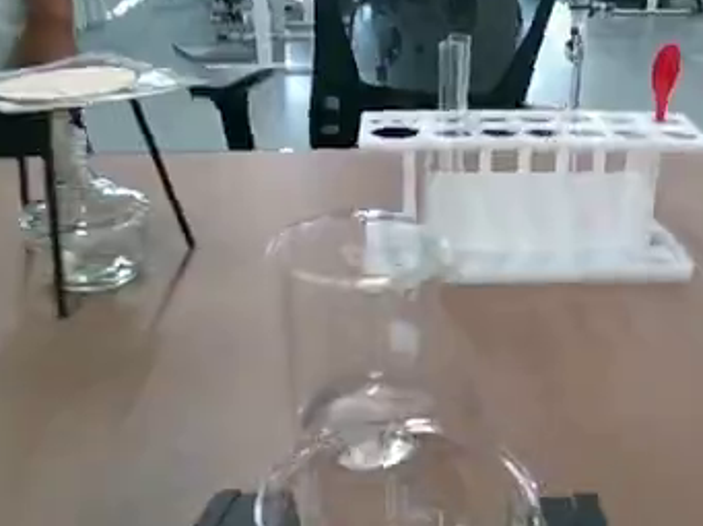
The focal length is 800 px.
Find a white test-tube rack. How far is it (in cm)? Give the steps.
Location: (534, 194)
Edges: (536, 110), (538, 281)
Size in pixels = √((538 − 536)² + (281 − 110)²) = 171 px
Actual size ≈ 11.6 cm
Depth = focal length × actual size ÷ size in pixels = 800 × 11.6 ÷ 171 = 54.3 cm
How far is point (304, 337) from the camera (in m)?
0.34
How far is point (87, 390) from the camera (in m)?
0.41
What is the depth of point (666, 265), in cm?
53.6
